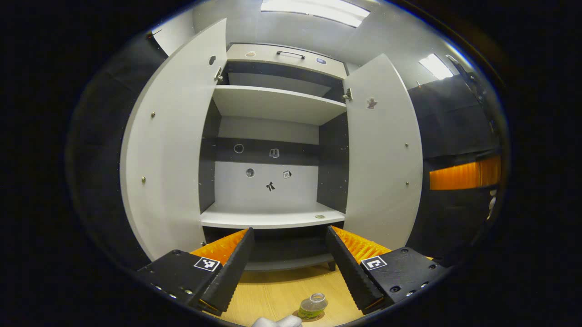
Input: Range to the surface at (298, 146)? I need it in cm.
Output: Depth: 69.0 cm.
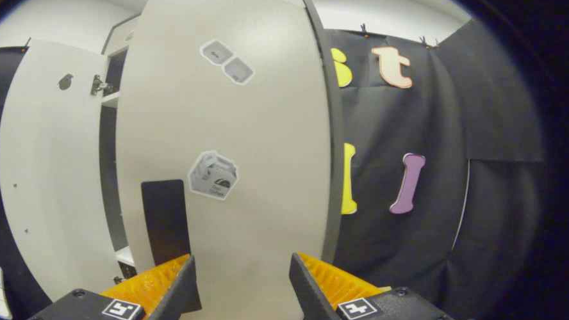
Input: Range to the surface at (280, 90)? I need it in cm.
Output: Depth: 25.4 cm.
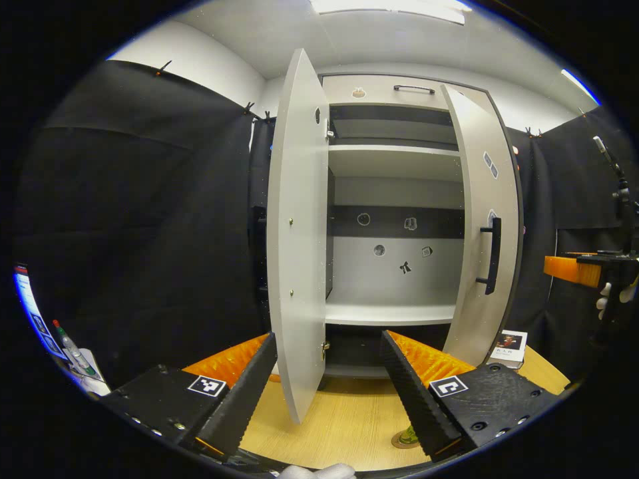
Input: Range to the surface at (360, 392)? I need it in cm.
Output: Depth: 49.8 cm.
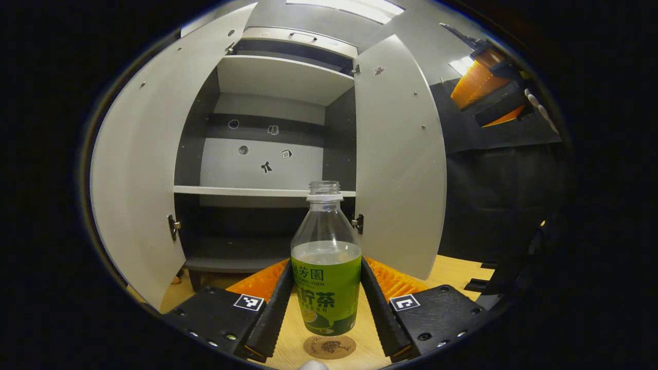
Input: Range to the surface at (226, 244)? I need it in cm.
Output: Depth: 40.9 cm.
